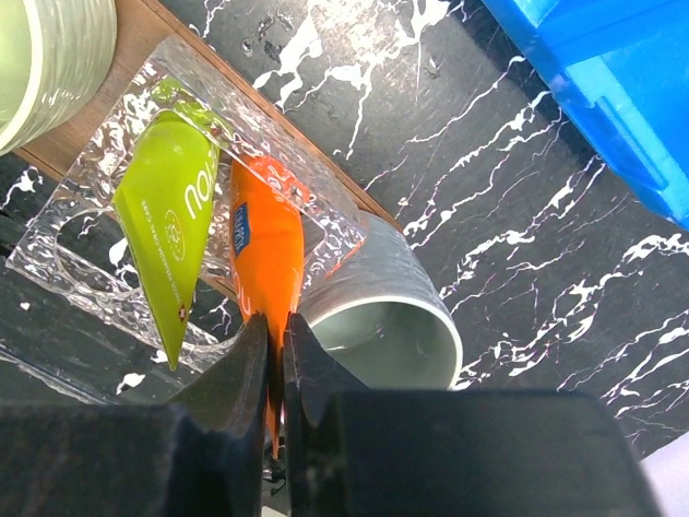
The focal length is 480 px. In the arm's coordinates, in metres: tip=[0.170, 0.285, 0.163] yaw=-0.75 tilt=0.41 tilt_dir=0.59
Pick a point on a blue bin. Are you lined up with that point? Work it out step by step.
Blue bin: pixel (658, 91)
Spot straight below the gripper: (241, 175)
Gap right in the picture ≈ 0.252 m
Gap up in the picture ≈ 0.045 m
Picture right, in the arm's axes = (cos(yaw), sin(yaw)) = (cos(-0.75), sin(-0.75)) = (0.732, -0.682)
Picture up, in the arm's axes = (-sin(yaw), cos(yaw)) = (0.682, 0.732)
Move = gap right × picture right + gap up × picture up = 0.252 × (0.732, -0.682) + 0.045 × (0.682, 0.732) = (0.215, -0.139) m
Target = tip + move = (0.170, 0.285) + (0.215, -0.139) = (0.385, 0.146) m
Distance to move = √(0.215² + (-0.139)²) = 0.256 m
Lined up (within 0.02 m)? 0.256 ≥ 0.02, so no
